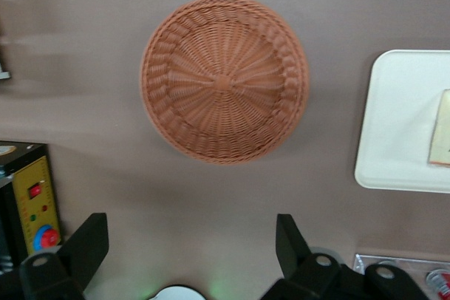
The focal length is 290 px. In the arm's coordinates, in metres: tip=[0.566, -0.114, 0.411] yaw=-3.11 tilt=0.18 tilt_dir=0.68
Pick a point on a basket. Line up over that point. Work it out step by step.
Basket: at (224, 79)
Where the gripper would land: (237, 98)
Gap right in the image ≈ -0.024 m
Gap up in the image ≈ 0.035 m
Image right, in the arm's axes = (cos(yaw), sin(yaw)) = (cos(-3.11), sin(-3.11)) = (-1.000, -0.032)
Image up, in the arm's axes = (-sin(yaw), cos(yaw)) = (0.032, -1.000)
Move = gap right × image right + gap up × image up = -0.024 × (-1.000, -0.032) + 0.035 × (0.032, -1.000) = (0.025, -0.034) m
Goal = tip + move = (0.566, -0.114) + (0.025, -0.034) = (0.591, -0.148) m
Length of the move = √(0.025² + (-0.034)²) = 0.042 m
Lined up before the move (within 0.02 m)? 0.042 ≥ 0.02, so no
